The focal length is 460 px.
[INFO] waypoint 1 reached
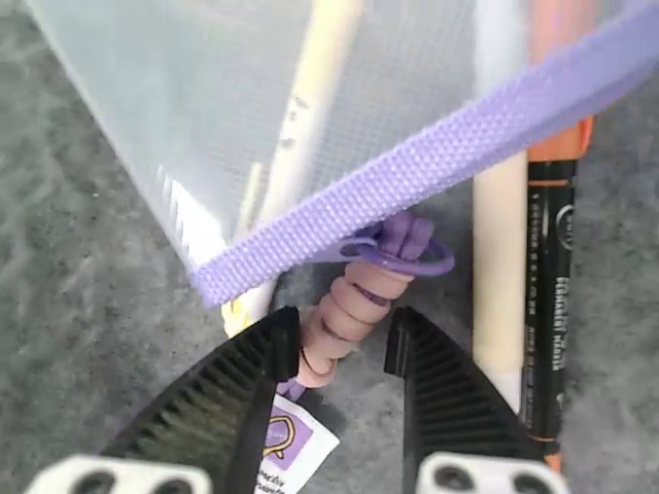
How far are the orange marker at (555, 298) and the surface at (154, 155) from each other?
Approximately 0.114 m.
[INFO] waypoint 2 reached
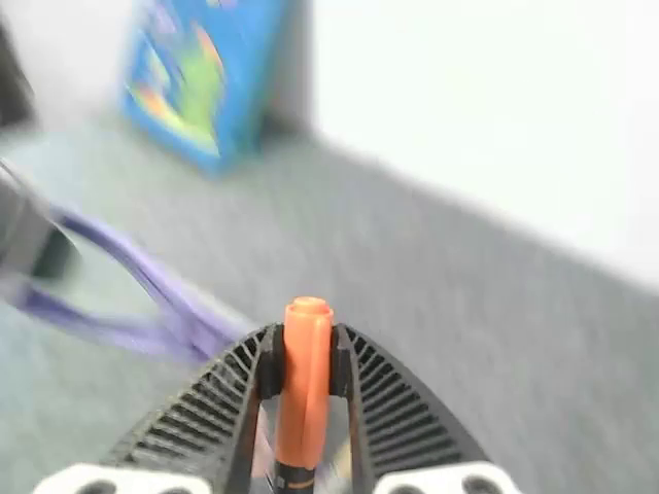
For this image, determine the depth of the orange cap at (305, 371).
Approximately 0.124 m.
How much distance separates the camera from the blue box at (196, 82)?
Approximately 0.550 m.
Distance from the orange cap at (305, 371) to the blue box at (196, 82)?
Approximately 0.509 m.
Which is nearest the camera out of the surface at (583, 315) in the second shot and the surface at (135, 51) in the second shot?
The surface at (583, 315) in the second shot.
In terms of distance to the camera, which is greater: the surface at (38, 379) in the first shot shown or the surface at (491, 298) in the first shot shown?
The surface at (38, 379) in the first shot shown.
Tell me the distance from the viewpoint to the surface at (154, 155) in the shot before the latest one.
Approximately 0.132 m.
